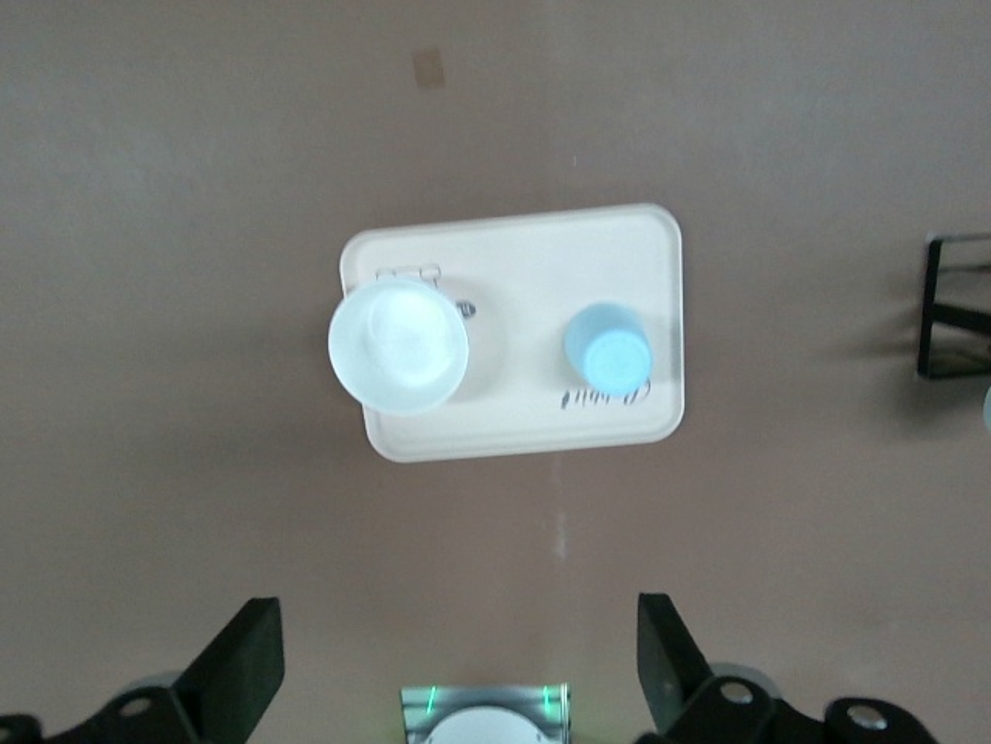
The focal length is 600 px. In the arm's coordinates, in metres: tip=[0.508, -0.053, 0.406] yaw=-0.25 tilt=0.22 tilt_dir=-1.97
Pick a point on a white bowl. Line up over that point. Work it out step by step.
White bowl: pixel (397, 340)
Spot straight below the gripper: (503, 314)
Error right in the picture ≈ -0.096 m
Error up in the picture ≈ -0.019 m
Picture right, in the arm's axes = (cos(yaw), sin(yaw)) = (cos(-0.25), sin(-0.25)) = (0.969, -0.247)
Picture up, in the arm's axes = (-sin(yaw), cos(yaw)) = (0.247, 0.969)
Move = error right × picture right + error up × picture up = -0.096 × (0.969, -0.247) + (-0.019) × (0.247, 0.969) = (-0.098, 0.005) m
Target = tip + move = (0.508, -0.053) + (-0.098, 0.005) = (0.410, -0.048) m
Length of the move = √((-0.098)² + 0.005²) = 0.098 m
Lined up to begin with (within 0.02 m)? 0.098 ≥ 0.02, so no
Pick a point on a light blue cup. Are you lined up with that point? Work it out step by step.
Light blue cup: pixel (607, 347)
Spot straight below the gripper: (503, 314)
Error right in the picture ≈ 0.084 m
Error up in the picture ≈ -0.010 m
Picture right, in the arm's axes = (cos(yaw), sin(yaw)) = (cos(-0.25), sin(-0.25)) = (0.969, -0.247)
Picture up, in the arm's axes = (-sin(yaw), cos(yaw)) = (0.247, 0.969)
Move = error right × picture right + error up × picture up = 0.084 × (0.969, -0.247) + (-0.010) × (0.247, 0.969) = (0.079, -0.030) m
Target = tip + move = (0.508, -0.053) + (0.079, -0.030) = (0.587, -0.083) m
Length of the move = √(0.079² + (-0.030)²) = 0.085 m
Lined up (within 0.02 m)? 0.085 ≥ 0.02, so no
